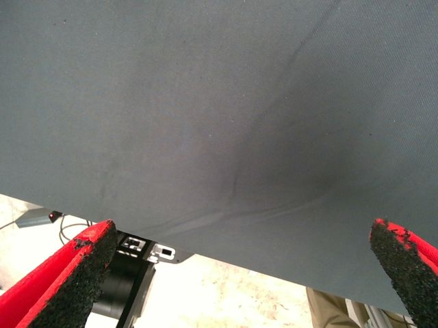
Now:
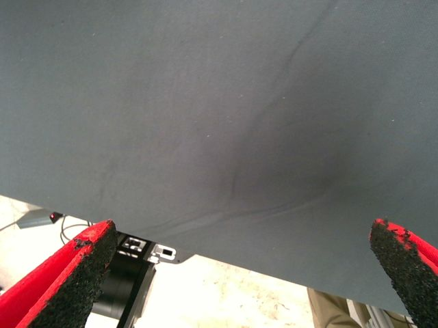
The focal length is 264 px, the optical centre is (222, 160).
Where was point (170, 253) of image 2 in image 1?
[170, 252]
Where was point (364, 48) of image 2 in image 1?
[366, 48]
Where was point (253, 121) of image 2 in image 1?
[255, 121]
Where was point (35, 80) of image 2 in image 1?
[36, 79]
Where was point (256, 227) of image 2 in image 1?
[257, 227]
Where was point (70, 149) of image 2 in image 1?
[71, 149]
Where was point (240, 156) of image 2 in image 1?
[242, 156]
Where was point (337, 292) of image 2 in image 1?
[337, 292]
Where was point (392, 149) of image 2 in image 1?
[393, 150]
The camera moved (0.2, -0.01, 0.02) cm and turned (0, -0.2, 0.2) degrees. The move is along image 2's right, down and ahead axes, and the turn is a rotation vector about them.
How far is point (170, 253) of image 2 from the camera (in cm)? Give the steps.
In image 1: (170, 252)
Lens distortion: small
Without the rotation = (170, 252) rotated by (0, 0.2, -0.2) degrees = (171, 252)
Shift in x = 171 - 170 = 1 px, too small to triangulate
Depth by eye ~ 101.3 cm
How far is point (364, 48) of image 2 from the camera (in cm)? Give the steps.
In image 1: (366, 48)
Lens distortion: small
Without the rotation = (366, 48) rotated by (0, 0.2, -0.2) degrees = (367, 47)
Shift in x = 367 - 364 = 3 px, too small to triangulate
Depth by eye ~ 18.7 cm
